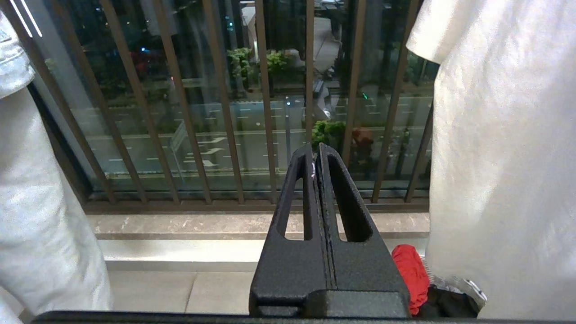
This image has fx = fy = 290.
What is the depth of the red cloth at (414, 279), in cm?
79.0
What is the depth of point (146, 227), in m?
1.17
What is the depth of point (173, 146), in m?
1.09
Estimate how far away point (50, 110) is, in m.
1.04
